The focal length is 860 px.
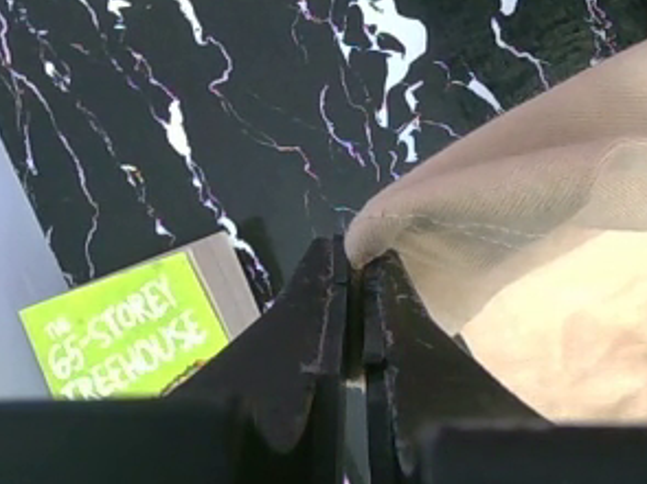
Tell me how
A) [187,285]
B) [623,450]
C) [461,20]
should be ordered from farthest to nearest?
1. [187,285]
2. [461,20]
3. [623,450]

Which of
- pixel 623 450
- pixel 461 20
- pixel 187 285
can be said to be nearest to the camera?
pixel 623 450

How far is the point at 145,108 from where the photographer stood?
1.408 feet

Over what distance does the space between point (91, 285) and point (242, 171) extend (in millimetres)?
98

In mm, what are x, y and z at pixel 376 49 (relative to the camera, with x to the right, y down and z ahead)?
(23, -84, 367)

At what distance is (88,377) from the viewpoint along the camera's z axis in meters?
0.457

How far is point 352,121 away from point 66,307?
182 mm

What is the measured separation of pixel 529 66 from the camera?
339 mm

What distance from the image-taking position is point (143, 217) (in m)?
0.448

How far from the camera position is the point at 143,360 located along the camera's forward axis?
0.437 metres

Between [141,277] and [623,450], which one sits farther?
[141,277]

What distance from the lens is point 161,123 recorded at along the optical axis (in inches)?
16.83

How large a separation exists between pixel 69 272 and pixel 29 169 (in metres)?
0.060

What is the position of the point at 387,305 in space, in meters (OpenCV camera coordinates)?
(0.008, 0.008, 0.112)

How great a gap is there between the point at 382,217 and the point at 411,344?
43 mm

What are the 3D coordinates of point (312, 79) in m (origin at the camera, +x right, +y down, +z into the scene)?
(-0.005, -0.074, 0.384)

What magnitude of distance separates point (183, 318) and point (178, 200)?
61mm

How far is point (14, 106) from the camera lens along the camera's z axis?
1.533ft

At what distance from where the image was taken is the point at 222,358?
0.309ft

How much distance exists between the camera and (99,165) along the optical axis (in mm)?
452

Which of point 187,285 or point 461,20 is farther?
point 187,285

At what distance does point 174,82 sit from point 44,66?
0.270 ft
